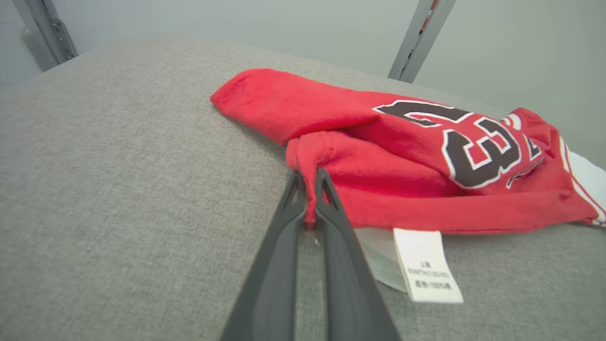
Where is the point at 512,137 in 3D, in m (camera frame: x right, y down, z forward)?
(0.159, -0.019, 0.171)

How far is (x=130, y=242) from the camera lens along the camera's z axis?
0.417 ft

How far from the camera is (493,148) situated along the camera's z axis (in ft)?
0.511

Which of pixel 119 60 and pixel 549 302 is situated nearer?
pixel 549 302

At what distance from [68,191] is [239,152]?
0.369 ft

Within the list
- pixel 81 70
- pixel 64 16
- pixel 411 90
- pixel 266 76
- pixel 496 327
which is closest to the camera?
pixel 496 327

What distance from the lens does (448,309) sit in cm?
13.1

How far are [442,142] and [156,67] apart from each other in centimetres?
30.0

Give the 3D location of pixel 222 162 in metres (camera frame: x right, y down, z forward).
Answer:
(-0.061, 0.000, 0.174)

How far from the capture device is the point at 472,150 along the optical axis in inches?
5.88

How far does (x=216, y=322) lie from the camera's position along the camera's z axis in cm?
11.1

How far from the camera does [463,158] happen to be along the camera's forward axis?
14.4 cm

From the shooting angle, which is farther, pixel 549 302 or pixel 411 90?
pixel 411 90

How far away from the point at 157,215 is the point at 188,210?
18 millimetres

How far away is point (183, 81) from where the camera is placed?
244mm

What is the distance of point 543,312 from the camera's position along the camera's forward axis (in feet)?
0.445

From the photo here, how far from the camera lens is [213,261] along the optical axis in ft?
0.420

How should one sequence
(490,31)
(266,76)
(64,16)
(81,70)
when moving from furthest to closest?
(64,16)
(490,31)
(81,70)
(266,76)

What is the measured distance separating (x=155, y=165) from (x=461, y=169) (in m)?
0.205

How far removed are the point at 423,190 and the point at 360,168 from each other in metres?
0.046

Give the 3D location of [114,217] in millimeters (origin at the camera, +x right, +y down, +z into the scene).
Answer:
(-114, 33, 135)

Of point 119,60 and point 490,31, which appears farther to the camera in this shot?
point 490,31

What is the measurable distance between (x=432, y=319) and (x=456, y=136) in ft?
0.372
